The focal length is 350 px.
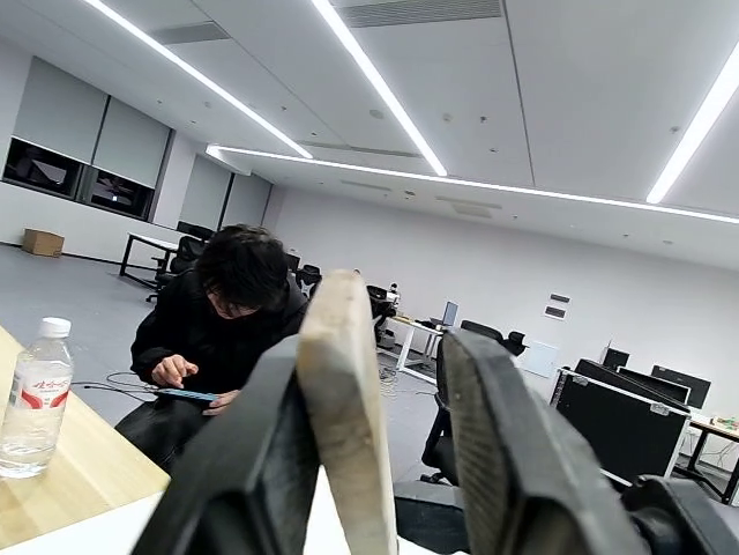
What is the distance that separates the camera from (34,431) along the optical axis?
0.45 metres

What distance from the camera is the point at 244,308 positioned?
0.89m

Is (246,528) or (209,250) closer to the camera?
(246,528)

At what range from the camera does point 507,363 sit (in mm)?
73

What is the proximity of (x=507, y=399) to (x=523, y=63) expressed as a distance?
2.71 metres

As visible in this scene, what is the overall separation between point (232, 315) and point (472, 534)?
0.93 m

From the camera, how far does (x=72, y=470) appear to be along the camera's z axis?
505 millimetres

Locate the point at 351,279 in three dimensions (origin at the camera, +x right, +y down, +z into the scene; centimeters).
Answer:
(-0.7, -0.6, 8.8)

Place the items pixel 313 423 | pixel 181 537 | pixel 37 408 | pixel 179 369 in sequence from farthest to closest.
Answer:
pixel 179 369, pixel 37 408, pixel 313 423, pixel 181 537

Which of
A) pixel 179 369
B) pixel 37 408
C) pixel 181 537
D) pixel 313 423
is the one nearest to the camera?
pixel 181 537

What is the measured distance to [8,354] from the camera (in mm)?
762

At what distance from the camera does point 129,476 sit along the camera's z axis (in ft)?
1.74

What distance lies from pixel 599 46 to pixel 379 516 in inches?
102.58

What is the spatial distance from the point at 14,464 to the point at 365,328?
0.63 metres

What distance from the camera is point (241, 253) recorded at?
855mm

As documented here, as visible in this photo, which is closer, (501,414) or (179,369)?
(501,414)

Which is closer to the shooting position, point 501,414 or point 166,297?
point 501,414

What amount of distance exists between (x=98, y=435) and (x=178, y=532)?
747 mm

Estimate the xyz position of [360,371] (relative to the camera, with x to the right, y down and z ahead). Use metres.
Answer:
(-0.004, 0.013, 0.067)

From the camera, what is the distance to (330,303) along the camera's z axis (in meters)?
0.07

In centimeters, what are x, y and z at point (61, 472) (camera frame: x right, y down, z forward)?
(-45.5, 24.0, 49.4)

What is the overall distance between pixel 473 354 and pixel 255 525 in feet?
0.16

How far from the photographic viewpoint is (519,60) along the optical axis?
2.14 metres
